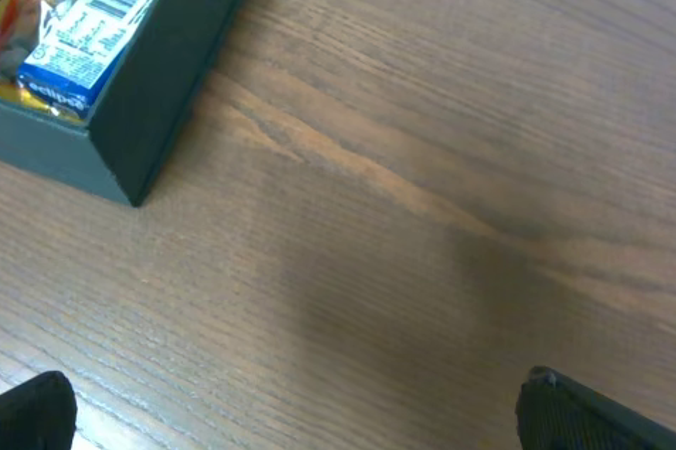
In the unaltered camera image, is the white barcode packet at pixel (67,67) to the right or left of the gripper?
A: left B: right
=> A
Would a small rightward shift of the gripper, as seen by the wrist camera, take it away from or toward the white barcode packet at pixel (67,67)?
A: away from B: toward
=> A
